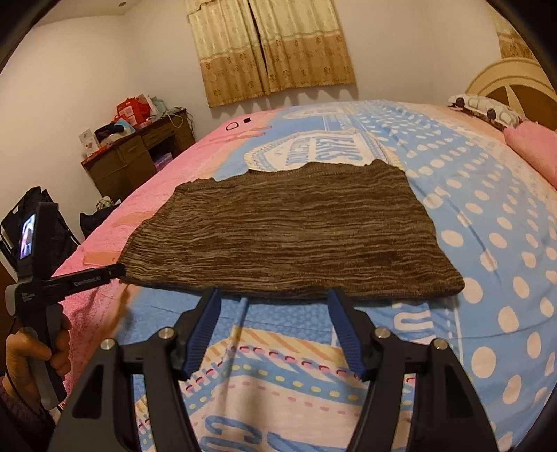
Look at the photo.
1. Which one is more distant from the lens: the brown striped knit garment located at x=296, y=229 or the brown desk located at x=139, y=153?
The brown desk
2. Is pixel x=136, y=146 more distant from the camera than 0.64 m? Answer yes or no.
Yes
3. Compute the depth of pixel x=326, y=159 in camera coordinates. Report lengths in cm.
40.2 cm
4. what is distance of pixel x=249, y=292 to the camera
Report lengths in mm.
191 mm
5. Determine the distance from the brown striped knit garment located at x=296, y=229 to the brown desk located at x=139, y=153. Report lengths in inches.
72.5 in
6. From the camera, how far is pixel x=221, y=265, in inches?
8.8 in
